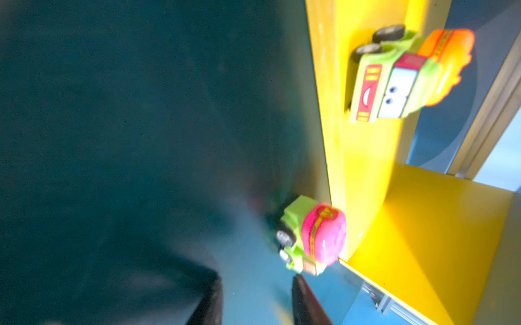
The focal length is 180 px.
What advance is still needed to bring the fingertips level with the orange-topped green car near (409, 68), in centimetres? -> Something like 1.6 cm.
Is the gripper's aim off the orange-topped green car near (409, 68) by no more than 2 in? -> nope
